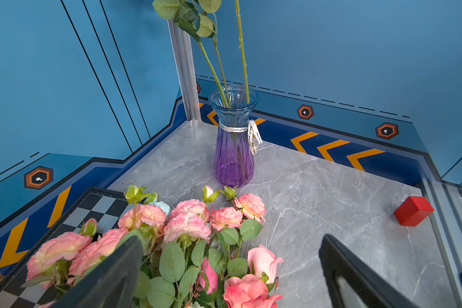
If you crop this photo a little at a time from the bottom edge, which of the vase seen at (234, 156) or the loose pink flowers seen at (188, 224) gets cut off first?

The loose pink flowers

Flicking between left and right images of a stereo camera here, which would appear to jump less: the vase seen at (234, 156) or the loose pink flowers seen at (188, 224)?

The vase

